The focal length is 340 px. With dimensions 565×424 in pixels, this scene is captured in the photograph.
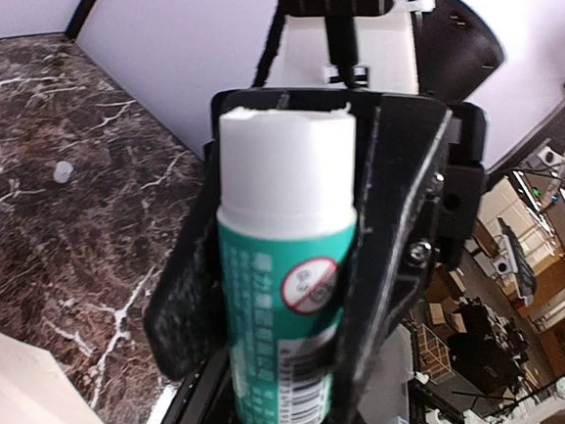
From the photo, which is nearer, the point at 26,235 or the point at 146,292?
the point at 26,235

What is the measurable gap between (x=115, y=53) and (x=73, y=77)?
7.71 inches

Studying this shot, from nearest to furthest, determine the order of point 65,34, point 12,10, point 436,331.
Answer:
point 12,10 → point 65,34 → point 436,331

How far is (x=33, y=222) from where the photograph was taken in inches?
13.74

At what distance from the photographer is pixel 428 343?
275.2 centimetres

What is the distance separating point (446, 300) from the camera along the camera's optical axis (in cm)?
335.0

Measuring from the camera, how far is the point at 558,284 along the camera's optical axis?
4105 mm

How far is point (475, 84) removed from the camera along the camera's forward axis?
0.494ft

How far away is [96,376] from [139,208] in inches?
11.04

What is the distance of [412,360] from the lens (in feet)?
2.591

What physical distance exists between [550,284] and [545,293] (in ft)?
0.542

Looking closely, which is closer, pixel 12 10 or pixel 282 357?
pixel 282 357

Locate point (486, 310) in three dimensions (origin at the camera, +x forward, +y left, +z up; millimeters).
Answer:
(3001, -2158, -1040)

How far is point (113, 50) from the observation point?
2.354ft

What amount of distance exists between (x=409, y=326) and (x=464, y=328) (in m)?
2.715

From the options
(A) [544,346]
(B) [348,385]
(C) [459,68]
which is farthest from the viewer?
(A) [544,346]

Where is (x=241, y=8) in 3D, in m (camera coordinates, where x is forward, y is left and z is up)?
(0.624, 0.085, 0.434)

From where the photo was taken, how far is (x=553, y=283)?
13.607 feet

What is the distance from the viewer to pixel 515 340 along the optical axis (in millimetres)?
2880

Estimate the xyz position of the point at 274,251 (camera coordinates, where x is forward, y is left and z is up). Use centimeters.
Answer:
(4.9, 0.1, -0.6)

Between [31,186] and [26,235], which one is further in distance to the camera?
[31,186]

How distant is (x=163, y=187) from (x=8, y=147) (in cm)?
28.5

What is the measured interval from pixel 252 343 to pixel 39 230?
0.423 m
